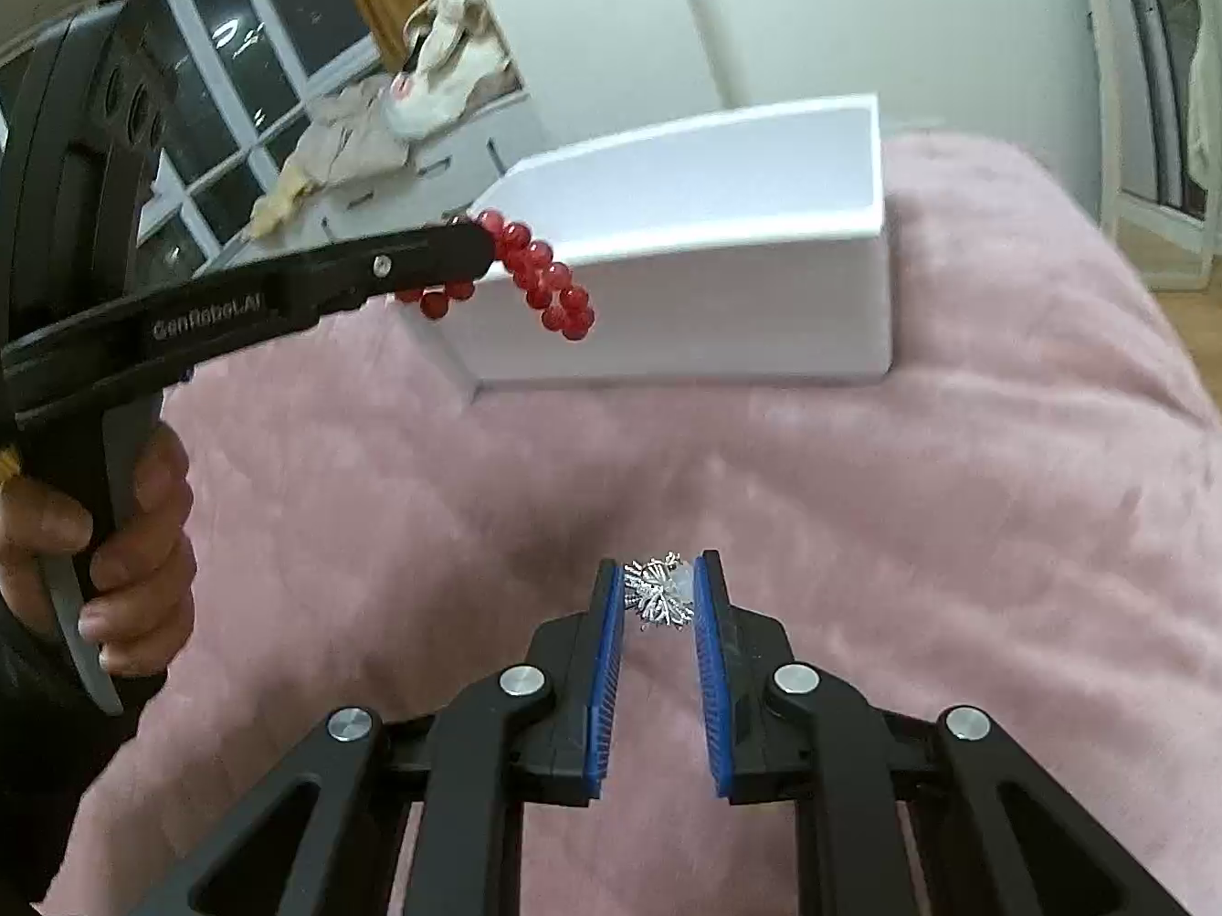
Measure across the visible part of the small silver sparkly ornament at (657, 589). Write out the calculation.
Real size ≈ 1.8 cm
Edge pixels: (657, 558), (659, 626)
Size in pixels = √((659 − 657)² + (626 − 558)²) = 68 px
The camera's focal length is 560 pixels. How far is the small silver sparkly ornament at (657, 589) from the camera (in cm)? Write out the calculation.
Depth = focal length × real size ÷ size in pixels = 560 × 1.8 ÷ 68 = 14.8 cm
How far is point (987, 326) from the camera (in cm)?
25.7
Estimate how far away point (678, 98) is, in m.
0.980
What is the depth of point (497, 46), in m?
1.194
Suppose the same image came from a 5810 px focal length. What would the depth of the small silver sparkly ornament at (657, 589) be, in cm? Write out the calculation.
Depth = focal length × real size ÷ size in pixels = 5810 × 1.8 ÷ 68 = 153.8 cm
